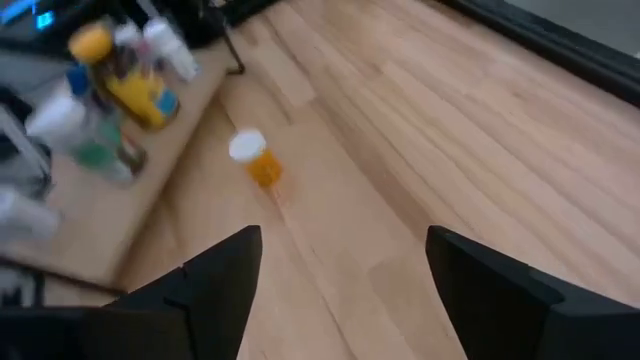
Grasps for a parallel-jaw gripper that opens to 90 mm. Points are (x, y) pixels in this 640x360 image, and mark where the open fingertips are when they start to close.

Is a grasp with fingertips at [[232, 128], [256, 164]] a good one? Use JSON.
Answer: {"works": false, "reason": "finger_hits_object"}

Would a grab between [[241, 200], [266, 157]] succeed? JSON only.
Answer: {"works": false, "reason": "finger_hits_object"}

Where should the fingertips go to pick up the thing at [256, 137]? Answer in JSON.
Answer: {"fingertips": [[235, 175], [277, 145]]}

